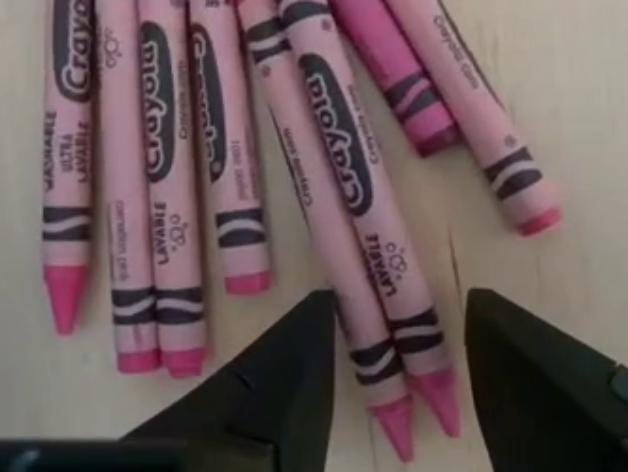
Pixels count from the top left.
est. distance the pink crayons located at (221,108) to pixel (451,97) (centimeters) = 4.0
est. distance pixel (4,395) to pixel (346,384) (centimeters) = 6.8
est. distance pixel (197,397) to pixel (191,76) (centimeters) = 6.7
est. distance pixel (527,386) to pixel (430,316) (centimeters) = 3.1
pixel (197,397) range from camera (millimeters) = 68
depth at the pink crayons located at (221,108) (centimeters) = 10.8
